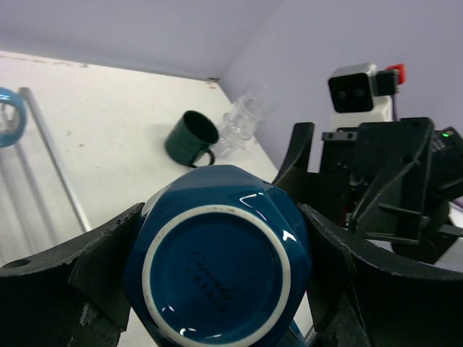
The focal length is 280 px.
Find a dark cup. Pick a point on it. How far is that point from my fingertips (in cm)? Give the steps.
Where the fingertips would meet: at (220, 222), depth ≈ 14.8 cm
Dark cup: at (190, 140), depth ≈ 54.5 cm
Forward = object depth − fingertip depth = 54.5 − 14.8 = 39.7 cm
Right of the fingertips ≈ -8.0 cm
Down from the fingertips ≈ -9.2 cm
Total distance = √(forward² + right² + down²) = √(39.7² + (-8.0)² + (-9.2)²) = 41.5 cm
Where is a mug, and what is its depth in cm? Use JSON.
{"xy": [15, 123], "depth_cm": 30.9}
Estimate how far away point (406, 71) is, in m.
0.673
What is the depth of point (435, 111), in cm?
65.4
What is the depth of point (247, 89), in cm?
61.7
